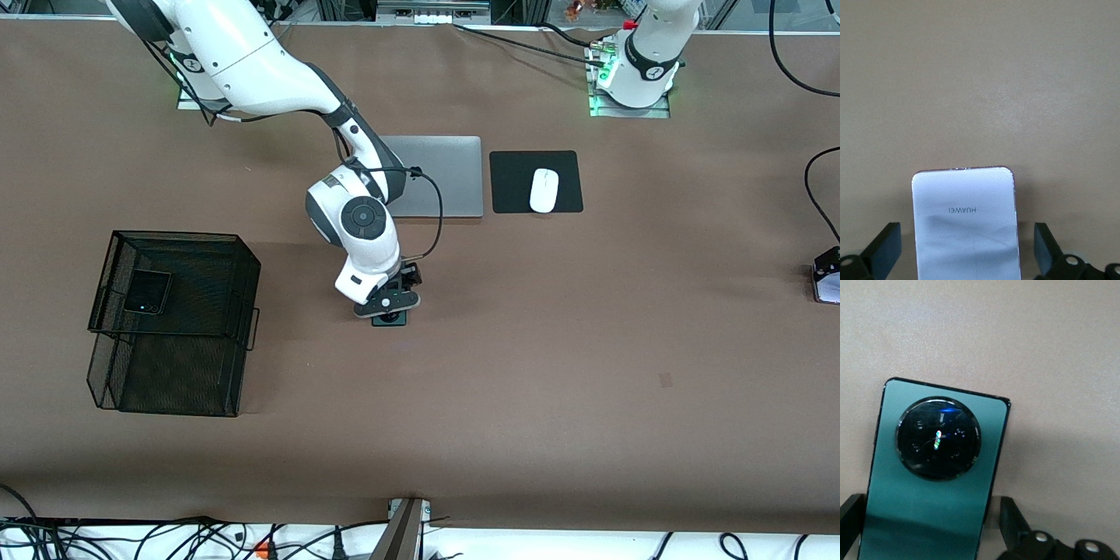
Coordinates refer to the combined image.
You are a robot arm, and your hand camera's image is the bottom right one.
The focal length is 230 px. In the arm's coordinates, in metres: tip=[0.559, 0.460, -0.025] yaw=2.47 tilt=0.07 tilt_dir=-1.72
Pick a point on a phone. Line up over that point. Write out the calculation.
Phone: at (935, 476)
Where the gripper would land: (933, 501)
Error right in the image ≈ 0.004 m
Error up in the image ≈ 0.030 m
Image right, in the arm's axes = (cos(yaw), sin(yaw)) = (cos(2.47), sin(2.47)) = (-0.783, 0.622)
Image up, in the arm's axes = (-sin(yaw), cos(yaw)) = (-0.622, -0.783)
Move = error right · image right + error up · image up = 0.004 · (-0.783, 0.622) + 0.030 · (-0.622, -0.783) = (-0.022, -0.021) m
Target = tip + move = (0.559, 0.460) + (-0.022, -0.021) = (0.537, 0.439) m
Distance to move = √((-0.022)² + (-0.021)²) = 0.030 m
Lined up before moving (within 0.02 m)? 0.030 ≥ 0.02, so no
